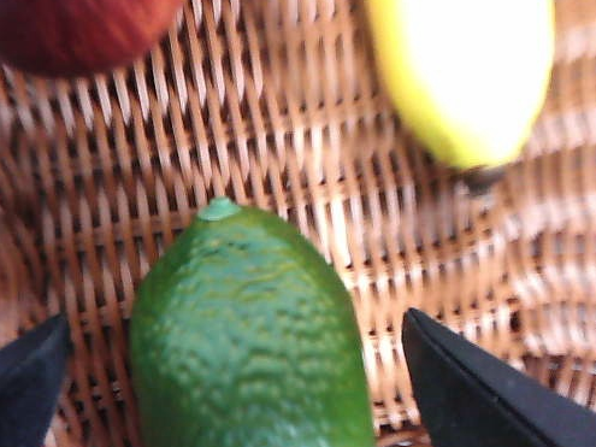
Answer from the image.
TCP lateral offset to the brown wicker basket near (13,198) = left by 6 centimetres
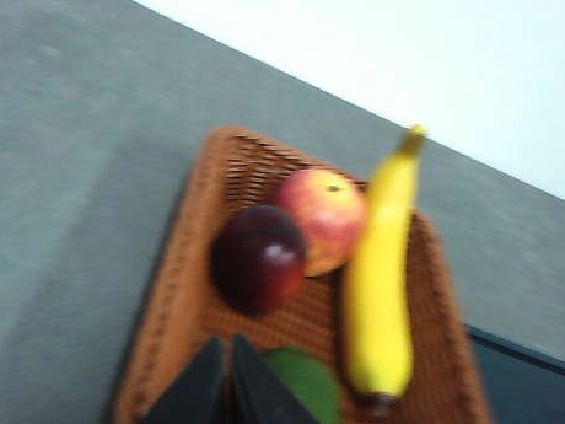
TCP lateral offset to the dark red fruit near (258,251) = right by 2 centimetres
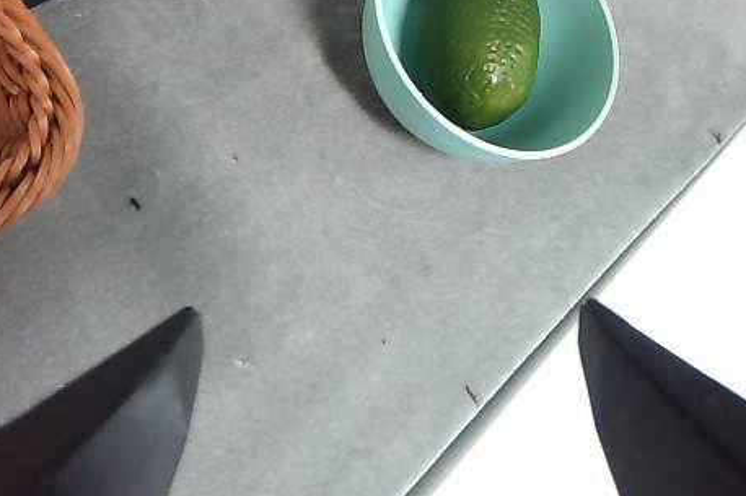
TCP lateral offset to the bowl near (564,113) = right by 8 centimetres
